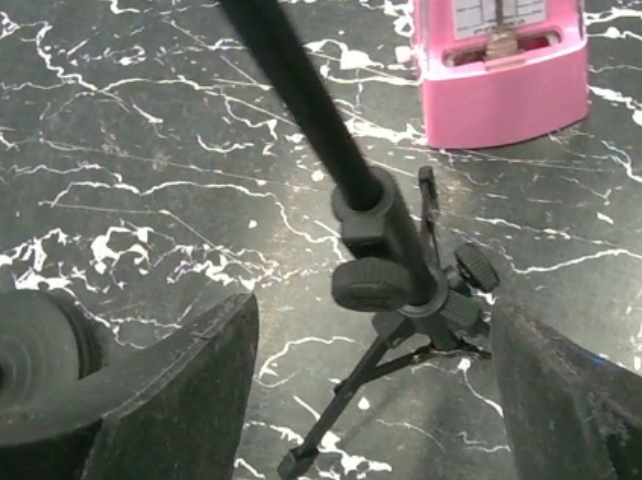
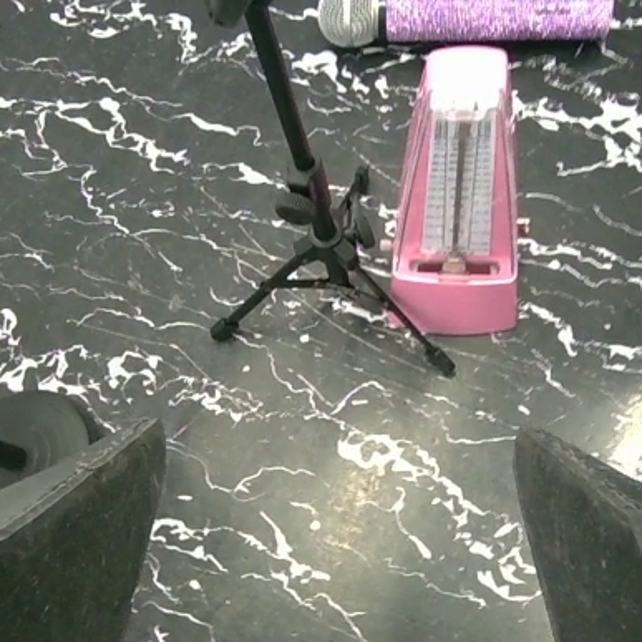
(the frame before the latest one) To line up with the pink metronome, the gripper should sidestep right.
